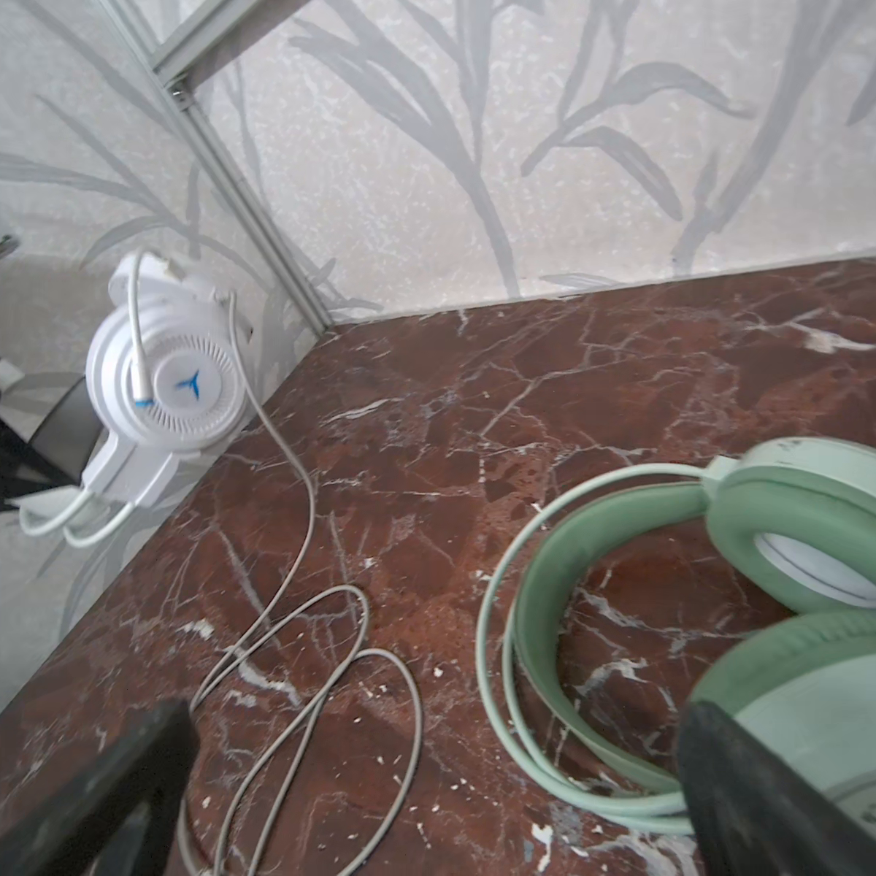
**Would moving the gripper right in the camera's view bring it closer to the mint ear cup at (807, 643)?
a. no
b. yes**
b

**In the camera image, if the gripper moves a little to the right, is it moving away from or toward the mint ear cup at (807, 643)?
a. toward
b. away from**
a

